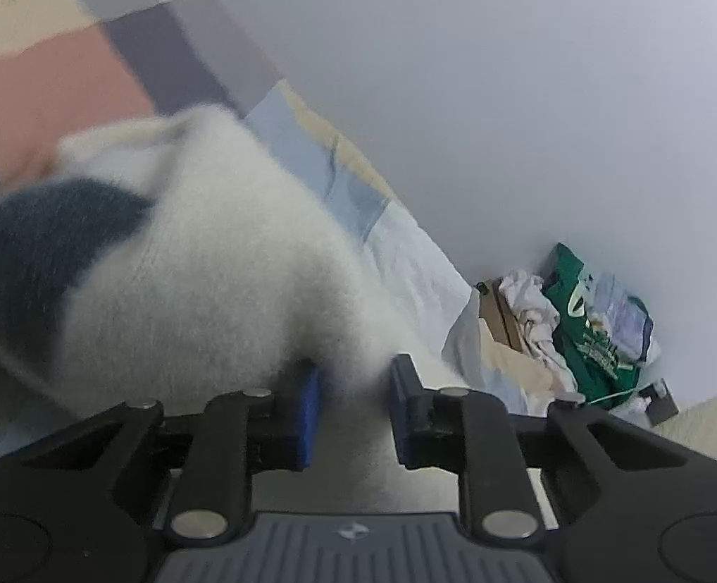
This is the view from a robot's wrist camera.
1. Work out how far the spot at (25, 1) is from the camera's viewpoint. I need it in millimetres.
330mm.
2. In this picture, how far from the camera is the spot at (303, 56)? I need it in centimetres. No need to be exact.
122cm.
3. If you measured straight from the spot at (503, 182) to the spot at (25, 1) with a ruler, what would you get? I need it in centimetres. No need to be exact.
127cm.
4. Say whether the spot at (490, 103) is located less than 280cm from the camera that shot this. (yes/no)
Yes.
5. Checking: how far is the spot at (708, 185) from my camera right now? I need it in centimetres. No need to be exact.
133cm.
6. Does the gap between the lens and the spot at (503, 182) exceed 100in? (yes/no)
No.
